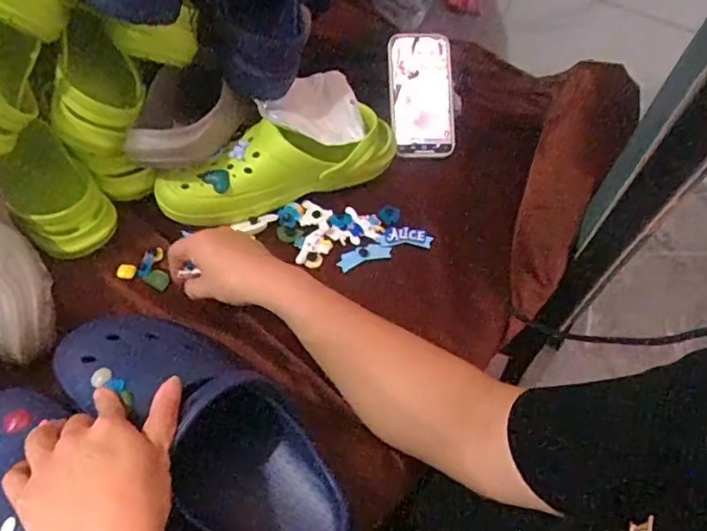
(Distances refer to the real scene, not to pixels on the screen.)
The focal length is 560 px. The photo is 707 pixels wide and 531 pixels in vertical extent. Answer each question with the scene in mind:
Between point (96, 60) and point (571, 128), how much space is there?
581 millimetres

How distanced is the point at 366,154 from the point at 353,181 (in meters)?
0.035

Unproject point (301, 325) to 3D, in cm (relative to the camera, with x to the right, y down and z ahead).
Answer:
(-4.6, 5.3, 49.3)

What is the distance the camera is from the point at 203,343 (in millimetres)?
528

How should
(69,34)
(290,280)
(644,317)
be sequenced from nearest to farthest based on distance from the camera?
(290,280) < (69,34) < (644,317)

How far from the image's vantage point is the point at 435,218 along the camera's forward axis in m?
0.812

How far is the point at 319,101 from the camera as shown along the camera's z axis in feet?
2.149

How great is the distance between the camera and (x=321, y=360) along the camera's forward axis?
492 mm

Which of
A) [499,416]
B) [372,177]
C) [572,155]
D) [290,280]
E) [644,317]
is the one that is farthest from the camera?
[644,317]

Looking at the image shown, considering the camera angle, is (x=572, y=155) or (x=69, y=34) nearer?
(x=69, y=34)

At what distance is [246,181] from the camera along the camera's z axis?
0.617m

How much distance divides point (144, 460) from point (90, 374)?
0.481ft

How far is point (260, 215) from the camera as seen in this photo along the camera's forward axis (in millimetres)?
648

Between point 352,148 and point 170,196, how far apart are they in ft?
0.704

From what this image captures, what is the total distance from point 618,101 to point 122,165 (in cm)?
60.7

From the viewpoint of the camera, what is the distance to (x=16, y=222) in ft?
1.863

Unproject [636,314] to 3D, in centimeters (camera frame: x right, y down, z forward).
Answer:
(76.4, 13.1, 150.8)

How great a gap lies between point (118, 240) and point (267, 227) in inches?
6.63

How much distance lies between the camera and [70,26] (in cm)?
57.5

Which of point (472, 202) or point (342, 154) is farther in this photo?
point (472, 202)

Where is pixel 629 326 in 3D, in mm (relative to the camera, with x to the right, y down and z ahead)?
(760, 167, 1537)

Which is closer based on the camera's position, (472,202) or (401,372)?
(401,372)

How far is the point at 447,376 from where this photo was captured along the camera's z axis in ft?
1.565
